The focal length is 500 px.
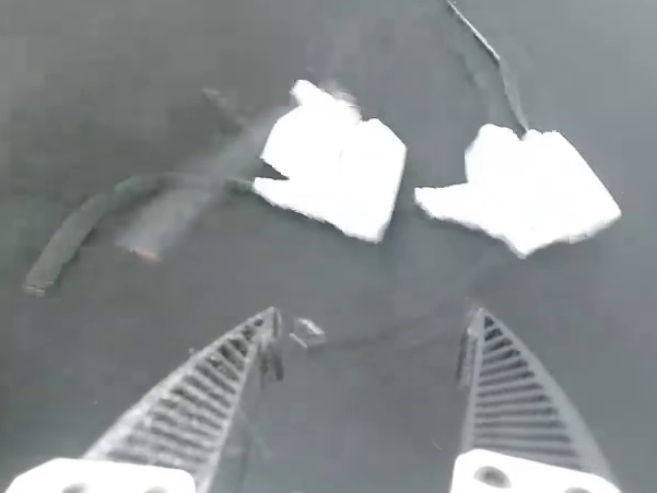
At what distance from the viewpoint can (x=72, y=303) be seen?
207 mm

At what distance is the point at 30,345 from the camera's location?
19.8 cm

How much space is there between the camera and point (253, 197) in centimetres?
24.1

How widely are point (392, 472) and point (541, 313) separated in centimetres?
11.1

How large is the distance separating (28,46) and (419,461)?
26.9 cm

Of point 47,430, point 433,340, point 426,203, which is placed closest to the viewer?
point 47,430

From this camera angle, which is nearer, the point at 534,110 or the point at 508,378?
the point at 508,378

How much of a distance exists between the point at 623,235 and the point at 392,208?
13.6 centimetres

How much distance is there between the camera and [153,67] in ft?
0.829

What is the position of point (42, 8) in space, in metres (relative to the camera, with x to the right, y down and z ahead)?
(-0.147, -0.122, 0.250)

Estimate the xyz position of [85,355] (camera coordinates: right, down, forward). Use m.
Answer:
(-0.099, 0.045, 0.202)

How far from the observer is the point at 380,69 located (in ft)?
0.942

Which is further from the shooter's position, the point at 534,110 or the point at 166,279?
the point at 534,110

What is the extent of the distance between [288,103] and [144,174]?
8.4 cm

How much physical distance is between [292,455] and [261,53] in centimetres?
20.5

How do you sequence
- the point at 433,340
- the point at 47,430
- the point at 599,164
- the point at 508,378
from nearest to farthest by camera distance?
the point at 508,378, the point at 47,430, the point at 433,340, the point at 599,164

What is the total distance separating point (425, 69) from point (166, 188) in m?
0.167

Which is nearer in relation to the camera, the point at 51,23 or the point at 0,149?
the point at 0,149

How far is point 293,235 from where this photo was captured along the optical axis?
0.240m

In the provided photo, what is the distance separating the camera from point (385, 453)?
21.8cm

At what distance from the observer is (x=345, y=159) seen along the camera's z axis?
256 mm

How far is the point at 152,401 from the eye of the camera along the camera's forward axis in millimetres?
91

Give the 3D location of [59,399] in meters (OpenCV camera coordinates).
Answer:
(-0.106, 0.060, 0.195)
